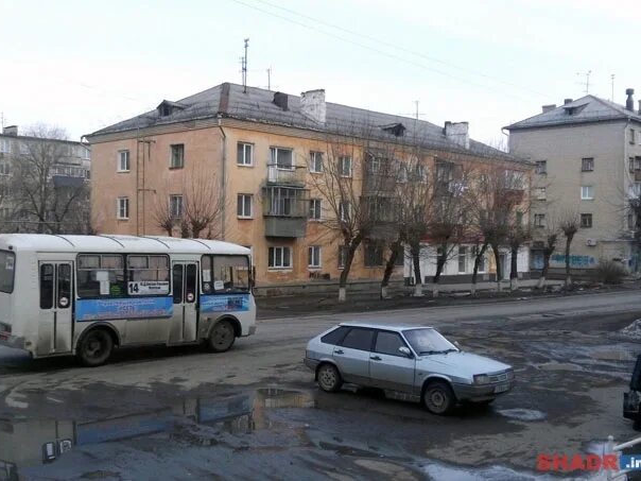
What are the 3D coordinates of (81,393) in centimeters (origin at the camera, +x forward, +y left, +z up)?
(1289, 430, -275)

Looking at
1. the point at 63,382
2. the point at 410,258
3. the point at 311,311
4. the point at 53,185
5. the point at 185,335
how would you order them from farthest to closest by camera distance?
the point at 53,185 → the point at 410,258 → the point at 311,311 → the point at 185,335 → the point at 63,382

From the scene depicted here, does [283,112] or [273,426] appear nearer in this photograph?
[273,426]

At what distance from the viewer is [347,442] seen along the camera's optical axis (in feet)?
32.8

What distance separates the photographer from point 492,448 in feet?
32.6

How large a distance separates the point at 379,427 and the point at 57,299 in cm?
792

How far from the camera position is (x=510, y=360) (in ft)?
60.9

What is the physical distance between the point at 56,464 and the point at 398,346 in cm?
607

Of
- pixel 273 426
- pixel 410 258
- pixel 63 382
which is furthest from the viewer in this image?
pixel 410 258

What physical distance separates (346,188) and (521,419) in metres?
27.9

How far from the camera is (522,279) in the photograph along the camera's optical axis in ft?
198

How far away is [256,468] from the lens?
854 cm

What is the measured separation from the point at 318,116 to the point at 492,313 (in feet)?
65.1

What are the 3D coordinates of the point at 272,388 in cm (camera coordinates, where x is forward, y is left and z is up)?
(1399, 94, -287)

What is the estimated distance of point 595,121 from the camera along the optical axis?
69.4 meters

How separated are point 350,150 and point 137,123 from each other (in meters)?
15.1

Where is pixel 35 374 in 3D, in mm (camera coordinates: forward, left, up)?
(14784, 5877, -2758)

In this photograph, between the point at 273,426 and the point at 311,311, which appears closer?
the point at 273,426

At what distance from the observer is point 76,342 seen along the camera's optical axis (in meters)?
15.5

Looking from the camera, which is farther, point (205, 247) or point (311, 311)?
point (311, 311)

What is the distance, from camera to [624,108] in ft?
237

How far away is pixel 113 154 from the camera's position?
4741cm

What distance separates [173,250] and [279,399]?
596cm
